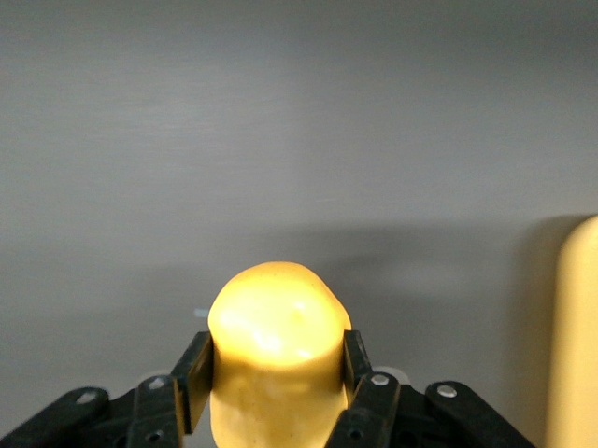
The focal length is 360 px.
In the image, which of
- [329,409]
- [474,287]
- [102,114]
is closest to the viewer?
[329,409]

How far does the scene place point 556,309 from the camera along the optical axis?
266mm

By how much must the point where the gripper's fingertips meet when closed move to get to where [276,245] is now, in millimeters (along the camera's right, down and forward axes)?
(-9, -49, 101)

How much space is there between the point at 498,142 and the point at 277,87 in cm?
16.4

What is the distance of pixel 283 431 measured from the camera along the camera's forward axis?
0.447 feet

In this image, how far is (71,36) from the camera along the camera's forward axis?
0.241 meters

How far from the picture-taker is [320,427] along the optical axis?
140 millimetres

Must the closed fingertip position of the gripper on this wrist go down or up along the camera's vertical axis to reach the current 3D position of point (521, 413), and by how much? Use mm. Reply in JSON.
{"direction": "down", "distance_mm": 89}

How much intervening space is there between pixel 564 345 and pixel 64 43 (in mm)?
408

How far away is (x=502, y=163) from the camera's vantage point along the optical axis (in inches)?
10.40

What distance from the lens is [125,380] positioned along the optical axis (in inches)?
10.81

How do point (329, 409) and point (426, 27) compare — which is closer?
point (329, 409)

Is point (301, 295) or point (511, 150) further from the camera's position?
point (511, 150)

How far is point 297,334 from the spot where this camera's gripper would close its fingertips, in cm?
3.7

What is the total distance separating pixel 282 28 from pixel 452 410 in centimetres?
24.4

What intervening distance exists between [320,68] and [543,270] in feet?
0.740

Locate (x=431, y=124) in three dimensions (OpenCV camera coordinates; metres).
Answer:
(0.093, -0.074, 0.259)

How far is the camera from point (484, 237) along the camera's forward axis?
0.888 feet

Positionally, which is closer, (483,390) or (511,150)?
(511,150)

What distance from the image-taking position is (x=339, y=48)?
25.0 centimetres

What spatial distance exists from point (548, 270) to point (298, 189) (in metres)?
0.201

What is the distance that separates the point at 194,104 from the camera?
25.0 cm

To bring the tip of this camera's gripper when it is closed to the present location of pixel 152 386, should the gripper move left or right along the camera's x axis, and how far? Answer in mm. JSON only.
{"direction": "left", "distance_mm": 36}

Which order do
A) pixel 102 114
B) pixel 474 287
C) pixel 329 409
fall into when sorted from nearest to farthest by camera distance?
pixel 329 409 → pixel 102 114 → pixel 474 287

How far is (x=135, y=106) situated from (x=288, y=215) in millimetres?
130

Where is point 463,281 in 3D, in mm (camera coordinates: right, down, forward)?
(123, 41, 275)

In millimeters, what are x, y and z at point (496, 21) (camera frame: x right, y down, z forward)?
(136, -145, 251)
